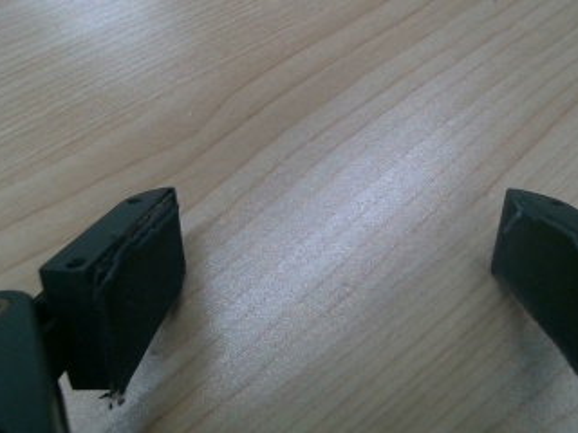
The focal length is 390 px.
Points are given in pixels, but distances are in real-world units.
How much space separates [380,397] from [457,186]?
6.3 centimetres

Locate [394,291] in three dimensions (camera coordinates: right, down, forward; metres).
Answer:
(0.028, 0.020, 0.101)

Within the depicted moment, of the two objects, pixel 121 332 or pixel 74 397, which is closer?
pixel 121 332

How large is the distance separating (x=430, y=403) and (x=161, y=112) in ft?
0.371

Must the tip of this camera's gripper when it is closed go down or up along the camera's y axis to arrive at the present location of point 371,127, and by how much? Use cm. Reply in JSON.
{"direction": "up", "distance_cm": 3.0}

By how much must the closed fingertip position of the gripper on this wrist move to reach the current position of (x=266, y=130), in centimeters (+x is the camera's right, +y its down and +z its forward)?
(-2.4, -2.9, 1.3)

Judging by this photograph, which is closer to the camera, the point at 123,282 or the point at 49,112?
the point at 123,282

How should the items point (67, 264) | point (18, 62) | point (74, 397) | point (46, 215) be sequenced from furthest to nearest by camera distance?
point (18, 62) > point (46, 215) > point (74, 397) > point (67, 264)

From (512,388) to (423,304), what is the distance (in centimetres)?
2.8

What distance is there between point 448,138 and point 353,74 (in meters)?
0.039

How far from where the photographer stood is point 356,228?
4.28 inches

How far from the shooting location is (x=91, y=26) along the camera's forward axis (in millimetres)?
144

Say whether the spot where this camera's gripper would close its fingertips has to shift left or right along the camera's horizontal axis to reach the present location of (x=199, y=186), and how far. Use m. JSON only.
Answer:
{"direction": "left", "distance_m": 0.043}

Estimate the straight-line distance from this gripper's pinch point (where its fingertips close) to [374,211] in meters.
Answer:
0.008

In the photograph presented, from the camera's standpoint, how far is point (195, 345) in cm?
9.8

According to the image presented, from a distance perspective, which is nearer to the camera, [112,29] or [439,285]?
[439,285]

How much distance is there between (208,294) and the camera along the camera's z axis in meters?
0.103

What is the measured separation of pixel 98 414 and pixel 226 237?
0.051 metres

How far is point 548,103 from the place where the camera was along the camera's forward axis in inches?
4.91

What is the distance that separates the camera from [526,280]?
8.0 cm

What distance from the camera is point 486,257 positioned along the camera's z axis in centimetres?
10.4

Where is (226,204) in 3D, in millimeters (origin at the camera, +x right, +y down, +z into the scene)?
(-17, -3, 113)

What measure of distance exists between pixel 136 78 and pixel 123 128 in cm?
2.1

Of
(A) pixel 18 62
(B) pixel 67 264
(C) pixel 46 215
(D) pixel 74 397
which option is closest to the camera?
(B) pixel 67 264

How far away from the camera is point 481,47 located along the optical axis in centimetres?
13.5

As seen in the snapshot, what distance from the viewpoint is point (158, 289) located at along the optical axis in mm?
84

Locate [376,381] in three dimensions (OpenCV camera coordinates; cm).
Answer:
(2.1, 4.0, 9.3)
